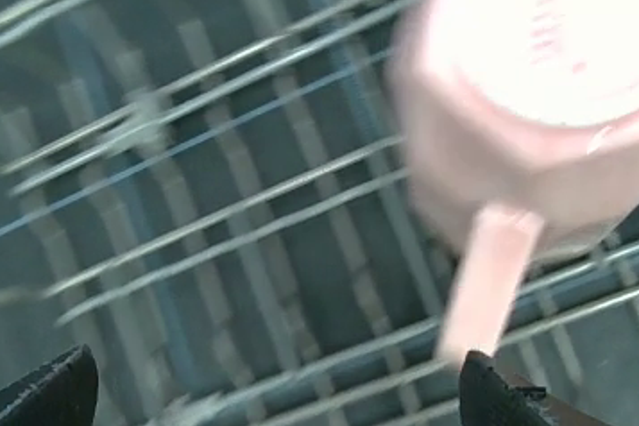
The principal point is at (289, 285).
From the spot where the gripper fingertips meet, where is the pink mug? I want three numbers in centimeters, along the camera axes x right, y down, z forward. (5.6, -6.0, -1.3)
